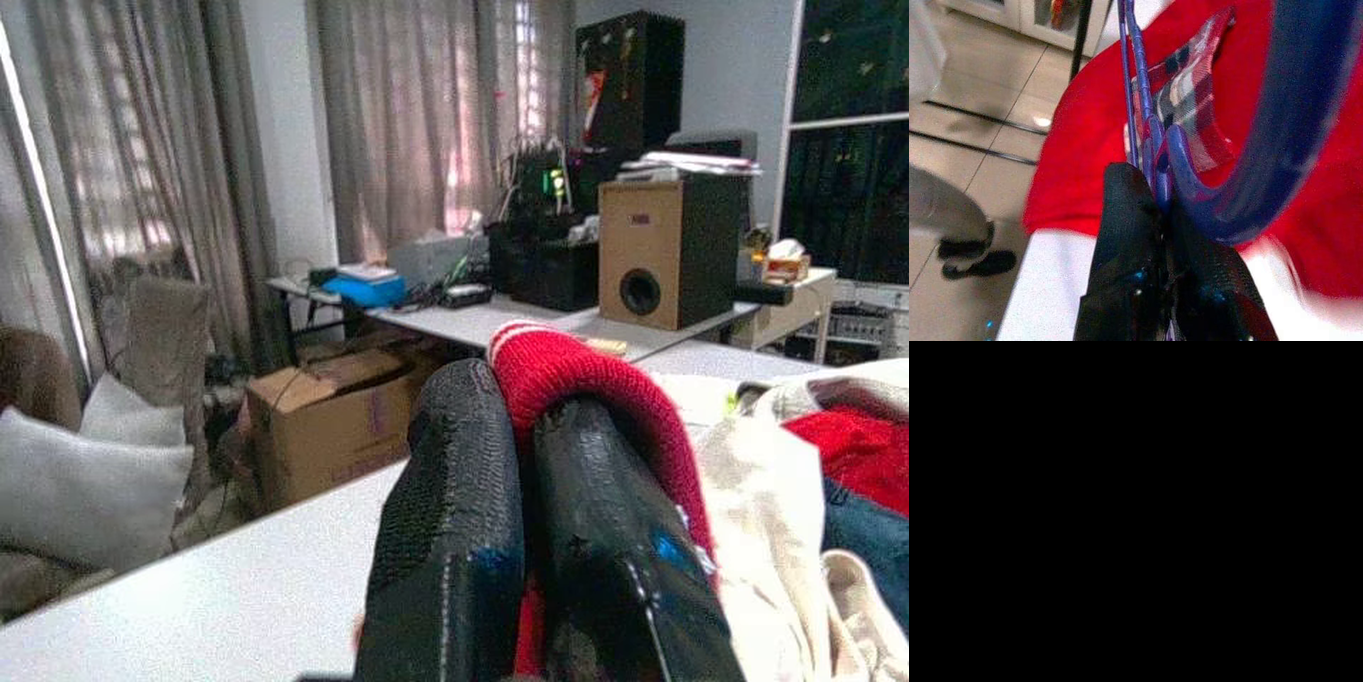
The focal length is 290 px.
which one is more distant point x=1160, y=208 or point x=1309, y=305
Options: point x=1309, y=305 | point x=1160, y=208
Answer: point x=1309, y=305
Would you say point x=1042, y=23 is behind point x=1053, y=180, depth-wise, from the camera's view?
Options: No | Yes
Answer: Yes
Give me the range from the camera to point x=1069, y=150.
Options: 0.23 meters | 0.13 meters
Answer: 0.23 meters
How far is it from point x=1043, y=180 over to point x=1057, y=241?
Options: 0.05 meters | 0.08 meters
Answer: 0.05 meters
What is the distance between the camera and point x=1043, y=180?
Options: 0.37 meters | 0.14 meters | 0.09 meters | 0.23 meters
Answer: 0.23 meters
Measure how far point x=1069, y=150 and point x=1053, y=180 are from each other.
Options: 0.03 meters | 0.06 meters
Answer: 0.03 meters
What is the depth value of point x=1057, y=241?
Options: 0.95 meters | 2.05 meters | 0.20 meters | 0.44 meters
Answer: 0.20 meters
